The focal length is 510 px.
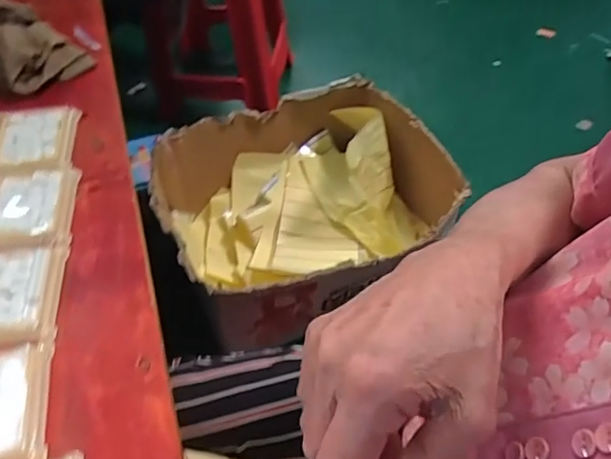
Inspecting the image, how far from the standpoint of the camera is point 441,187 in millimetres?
1417

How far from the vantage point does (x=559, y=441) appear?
25.1 cm

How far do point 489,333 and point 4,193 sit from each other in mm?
393

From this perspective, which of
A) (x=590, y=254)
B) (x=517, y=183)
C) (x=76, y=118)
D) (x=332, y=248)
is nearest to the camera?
(x=590, y=254)

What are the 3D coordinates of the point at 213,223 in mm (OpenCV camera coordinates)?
(-207, -13, 1145)

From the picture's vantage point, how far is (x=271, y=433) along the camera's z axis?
49.7 centimetres

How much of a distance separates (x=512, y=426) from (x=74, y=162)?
0.40 m

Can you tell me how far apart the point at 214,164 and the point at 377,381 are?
3.167 ft

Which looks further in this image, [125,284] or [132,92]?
[132,92]

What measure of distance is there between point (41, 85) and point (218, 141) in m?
0.58

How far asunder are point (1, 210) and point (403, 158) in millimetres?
1036

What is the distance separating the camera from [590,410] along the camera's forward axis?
245mm

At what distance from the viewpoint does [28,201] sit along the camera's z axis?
0.41m

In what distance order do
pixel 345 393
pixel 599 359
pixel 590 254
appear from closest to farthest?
pixel 345 393, pixel 599 359, pixel 590 254

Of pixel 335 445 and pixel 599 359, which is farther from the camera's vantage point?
pixel 599 359

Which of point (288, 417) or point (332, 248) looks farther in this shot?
point (332, 248)

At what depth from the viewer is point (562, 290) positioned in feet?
0.95

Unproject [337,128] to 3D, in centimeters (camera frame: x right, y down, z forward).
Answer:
(7.3, -23.0, 117.4)

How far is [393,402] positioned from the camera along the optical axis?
0.20 m

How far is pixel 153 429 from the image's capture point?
12.62 inches

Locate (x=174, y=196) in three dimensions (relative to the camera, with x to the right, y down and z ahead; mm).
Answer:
(-283, -71, 1100)

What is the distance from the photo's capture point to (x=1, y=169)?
1.418 ft

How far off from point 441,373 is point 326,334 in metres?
0.05
